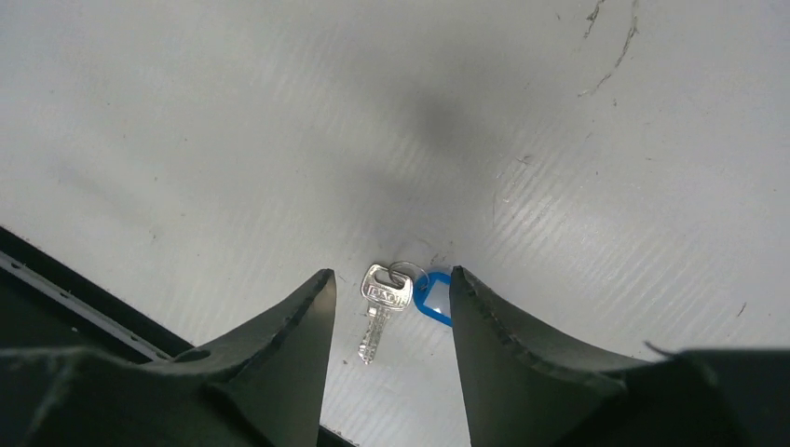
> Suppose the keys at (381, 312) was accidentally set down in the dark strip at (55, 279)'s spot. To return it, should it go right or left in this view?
right
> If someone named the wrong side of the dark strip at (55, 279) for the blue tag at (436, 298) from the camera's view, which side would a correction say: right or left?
right
